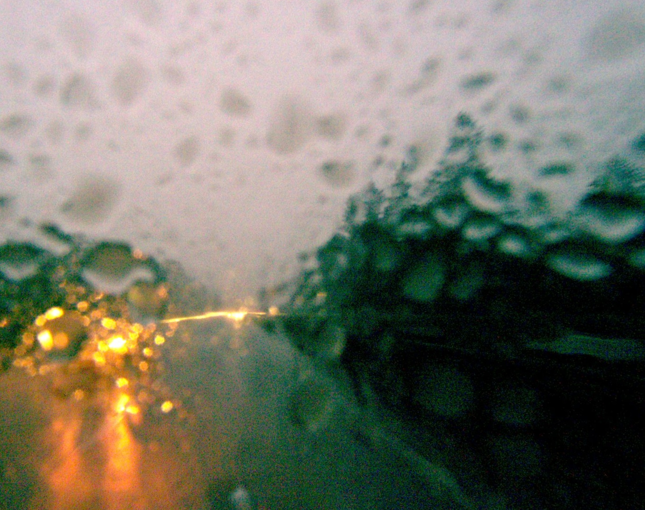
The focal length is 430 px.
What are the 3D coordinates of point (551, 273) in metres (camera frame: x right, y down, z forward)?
(20.67, 2.26, 45.88)

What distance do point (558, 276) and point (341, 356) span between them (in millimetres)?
39472

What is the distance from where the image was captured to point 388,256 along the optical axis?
8052 centimetres

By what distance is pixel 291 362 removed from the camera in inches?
512

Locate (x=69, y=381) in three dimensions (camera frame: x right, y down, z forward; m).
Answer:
(-6.40, 3.15, 9.60)

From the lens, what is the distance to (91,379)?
9564 millimetres

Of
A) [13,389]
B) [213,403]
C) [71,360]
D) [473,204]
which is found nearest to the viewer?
[213,403]

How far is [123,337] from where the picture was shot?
33.0 ft

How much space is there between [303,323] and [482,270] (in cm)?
4545

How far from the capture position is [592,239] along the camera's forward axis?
49.2 m

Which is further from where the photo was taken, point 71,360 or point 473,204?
point 473,204

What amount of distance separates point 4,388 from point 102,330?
3.55 meters

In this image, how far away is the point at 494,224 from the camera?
5831cm

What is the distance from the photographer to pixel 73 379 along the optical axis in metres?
10.1

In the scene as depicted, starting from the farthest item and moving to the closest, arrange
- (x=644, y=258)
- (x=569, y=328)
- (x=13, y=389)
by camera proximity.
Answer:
(x=644, y=258), (x=569, y=328), (x=13, y=389)

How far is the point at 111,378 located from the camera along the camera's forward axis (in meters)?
10.0

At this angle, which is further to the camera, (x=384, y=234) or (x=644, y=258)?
(x=384, y=234)

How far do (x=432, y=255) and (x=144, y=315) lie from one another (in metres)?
44.1

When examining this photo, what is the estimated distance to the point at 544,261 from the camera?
54909mm

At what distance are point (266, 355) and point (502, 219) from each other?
57.5m

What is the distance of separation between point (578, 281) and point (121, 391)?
42797 mm

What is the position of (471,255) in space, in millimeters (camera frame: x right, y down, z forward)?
(18227, 651, 60981)
